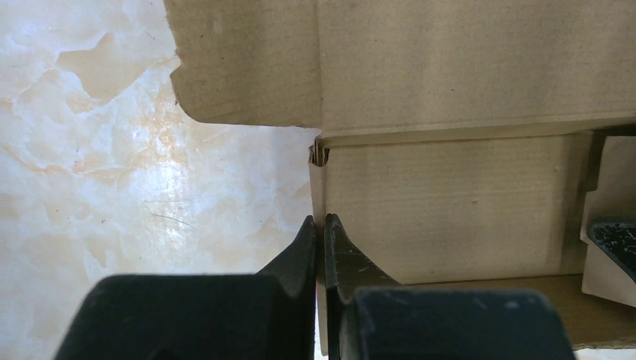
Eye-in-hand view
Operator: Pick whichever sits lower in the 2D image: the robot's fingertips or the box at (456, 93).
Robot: the robot's fingertips
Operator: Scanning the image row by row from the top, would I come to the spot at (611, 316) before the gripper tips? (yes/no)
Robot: no
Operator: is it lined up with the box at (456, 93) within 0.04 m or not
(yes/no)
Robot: no
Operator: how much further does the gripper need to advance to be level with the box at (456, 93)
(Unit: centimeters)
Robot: 2.0 cm
